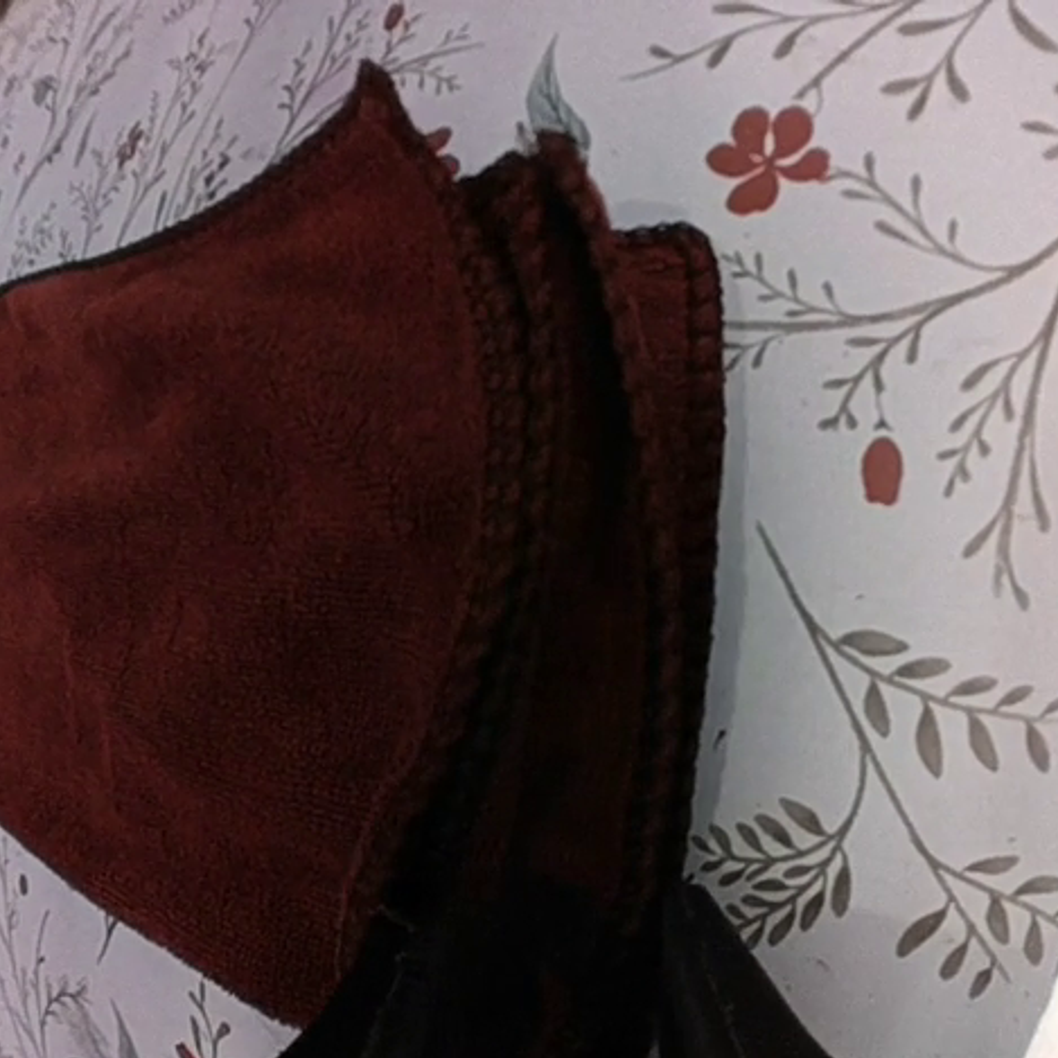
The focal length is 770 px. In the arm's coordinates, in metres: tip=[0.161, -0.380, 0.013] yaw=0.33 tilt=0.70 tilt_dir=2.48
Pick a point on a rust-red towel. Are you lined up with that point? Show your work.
Rust-red towel: at (285, 551)
Spot straight below the gripper: (558, 917)
Gap right in the picture ≈ -0.046 m
Gap up in the picture ≈ 0.052 m
Picture right, in the arm's axes = (cos(yaw), sin(yaw)) = (cos(0.33), sin(0.33)) = (0.946, 0.324)
Picture up, in the arm's axes = (-sin(yaw), cos(yaw)) = (-0.324, 0.946)
Move = gap right * picture right + gap up * picture up = -0.046 * (0.946, 0.324) + 0.052 * (-0.324, 0.946) = (-0.060, 0.034) m
Goal = tip + move = (0.161, -0.380) + (-0.060, 0.034) = (0.101, -0.346) m
Distance to move = sqrt((-0.060)^2 + 0.034^2) = 0.069 m
Lined up (within 0.02 m)? 0.069 >= 0.02, so no
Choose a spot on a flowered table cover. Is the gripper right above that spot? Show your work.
Flowered table cover: at (917, 181)
Spot straight below the gripper: (558, 917)
Gap right in the picture ≈ 0.052 m
Gap up in the picture ≈ 0.099 m
Picture right, in the arm's axes = (cos(yaw), sin(yaw)) = (cos(0.33), sin(0.33)) = (0.946, 0.324)
Picture up, in the arm's axes = (-sin(yaw), cos(yaw)) = (-0.324, 0.946)
Move = gap right * picture right + gap up * picture up = 0.052 * (0.946, 0.324) + 0.099 * (-0.324, 0.946) = (0.017, 0.111) m
Goal = tip + move = (0.161, -0.380) + (0.017, 0.111) = (0.178, -0.269) m
Distance to move = sqrt(0.017^2 + 0.111^2) = 0.112 m
Lined up (within 0.02 m)? 0.112 >= 0.02, so no
